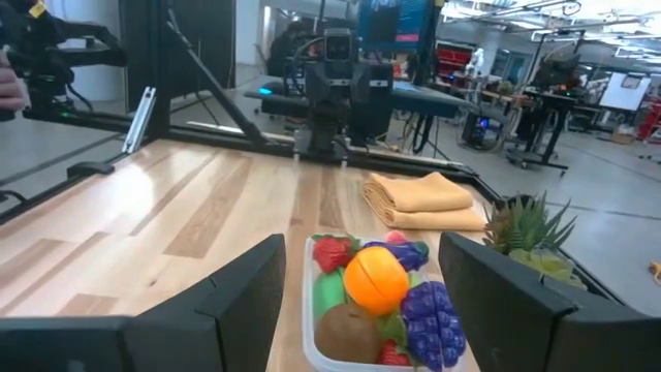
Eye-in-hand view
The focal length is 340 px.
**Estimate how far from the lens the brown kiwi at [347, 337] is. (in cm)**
23.8 centimetres

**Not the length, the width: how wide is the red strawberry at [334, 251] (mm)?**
39 millimetres

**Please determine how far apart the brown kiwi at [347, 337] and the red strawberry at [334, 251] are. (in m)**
0.096 metres

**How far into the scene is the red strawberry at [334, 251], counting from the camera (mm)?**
323 millimetres

